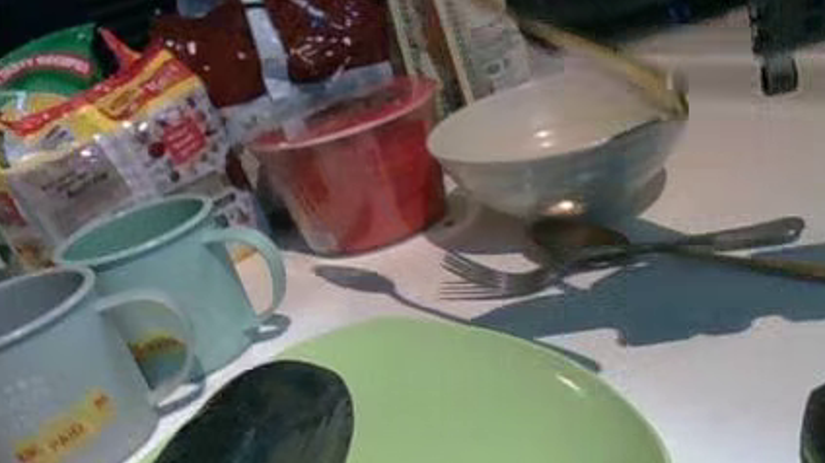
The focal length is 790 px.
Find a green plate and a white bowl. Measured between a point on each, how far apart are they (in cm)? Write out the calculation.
Green plate: pixel (555, 460), depth ≈ 28.9 cm
White bowl: pixel (543, 164), depth ≈ 39.9 cm
Difference in the image plane ≈ 13.2 cm
Depth difference = 39.9 − 28.9 = 11.0 cm
Distance = √(difference in the image plane² + depth difference²) = √(13.2² + 11.0²) = 17.2 cm
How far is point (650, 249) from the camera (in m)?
0.412
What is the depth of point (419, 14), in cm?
54.8
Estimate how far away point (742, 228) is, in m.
0.410
